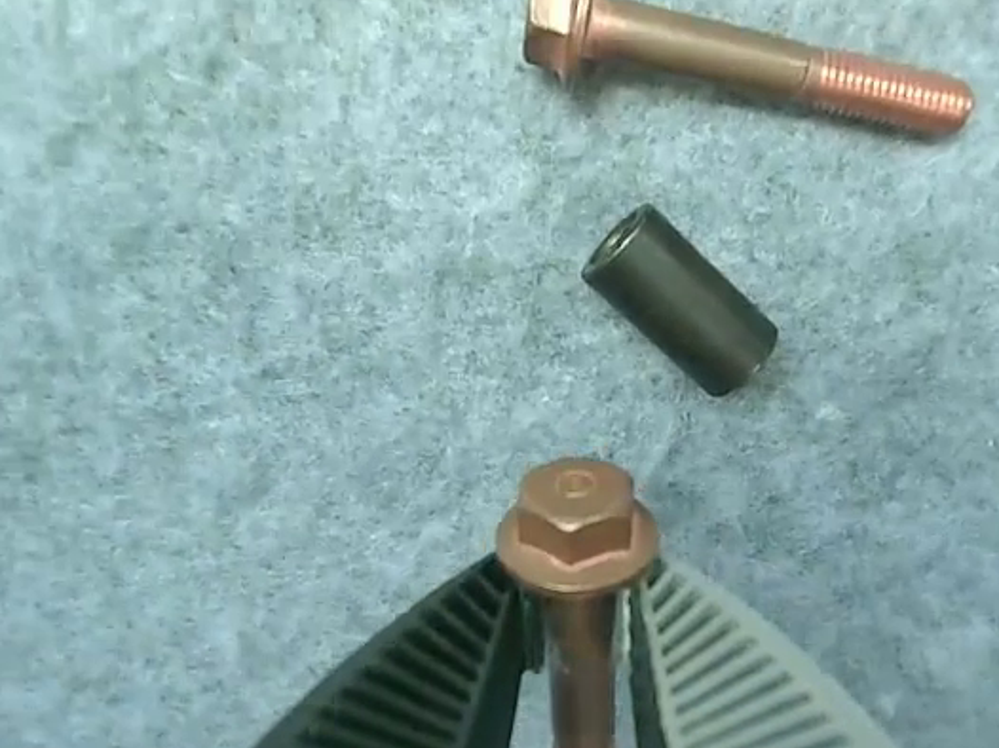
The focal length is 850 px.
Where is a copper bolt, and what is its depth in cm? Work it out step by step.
Location: (580, 23)
Edge pixels: (528, 21), (968, 86)
Size in pixels = √((968 - 528)² + (86 - 21)²) = 445 px
Physical size ≈ 7.4 cm
Depth = focal length · physical size / size in pixels = 850 · 7.4 / 445 = 14.1 cm
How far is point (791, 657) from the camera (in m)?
0.096
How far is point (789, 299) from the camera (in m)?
0.165
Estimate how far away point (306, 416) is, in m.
0.179
